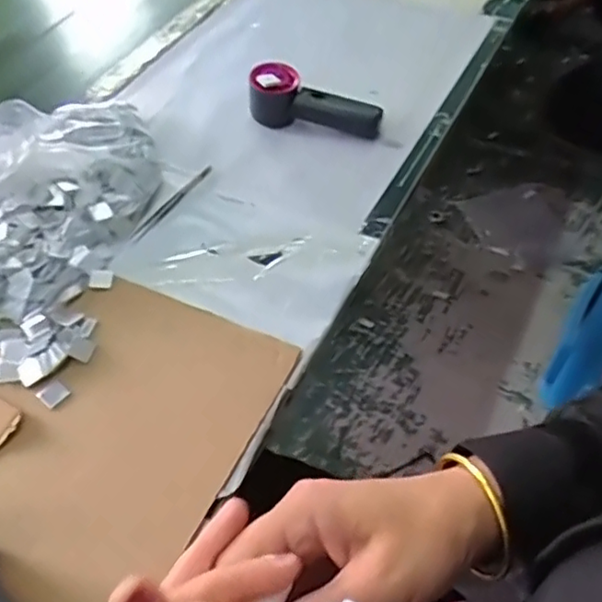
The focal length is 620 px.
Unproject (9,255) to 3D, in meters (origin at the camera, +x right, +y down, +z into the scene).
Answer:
(-0.277, -0.043, 0.593)

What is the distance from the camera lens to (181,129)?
74.5cm

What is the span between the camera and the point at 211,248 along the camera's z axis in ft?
2.075

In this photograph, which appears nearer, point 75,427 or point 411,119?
point 75,427

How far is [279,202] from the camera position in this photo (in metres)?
0.660

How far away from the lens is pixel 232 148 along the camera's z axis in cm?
72.3

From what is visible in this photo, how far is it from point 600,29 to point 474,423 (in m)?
1.295

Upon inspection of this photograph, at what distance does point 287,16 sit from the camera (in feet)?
2.859

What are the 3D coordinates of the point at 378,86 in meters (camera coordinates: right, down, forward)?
(0.104, -0.288, 0.837)

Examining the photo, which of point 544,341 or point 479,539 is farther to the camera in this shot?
point 544,341

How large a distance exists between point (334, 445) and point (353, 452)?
0.042m

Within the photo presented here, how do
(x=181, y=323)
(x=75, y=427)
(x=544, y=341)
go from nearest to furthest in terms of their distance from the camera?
(x=75, y=427) → (x=181, y=323) → (x=544, y=341)

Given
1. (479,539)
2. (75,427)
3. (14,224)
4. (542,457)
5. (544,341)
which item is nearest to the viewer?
(479,539)

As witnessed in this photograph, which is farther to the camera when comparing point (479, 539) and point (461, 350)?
point (461, 350)

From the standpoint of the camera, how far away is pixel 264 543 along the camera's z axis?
28.1 centimetres

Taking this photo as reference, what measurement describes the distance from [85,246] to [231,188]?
16.7 cm

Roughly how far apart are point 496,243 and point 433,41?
0.857 meters

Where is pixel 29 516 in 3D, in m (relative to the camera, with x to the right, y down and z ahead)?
(-0.204, 0.162, 0.469)

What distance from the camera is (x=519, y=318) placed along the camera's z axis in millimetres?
1433

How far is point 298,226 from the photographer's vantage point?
635mm

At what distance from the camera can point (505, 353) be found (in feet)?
4.561

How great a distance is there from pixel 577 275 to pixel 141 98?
1138mm

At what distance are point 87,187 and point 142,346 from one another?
18.7 cm
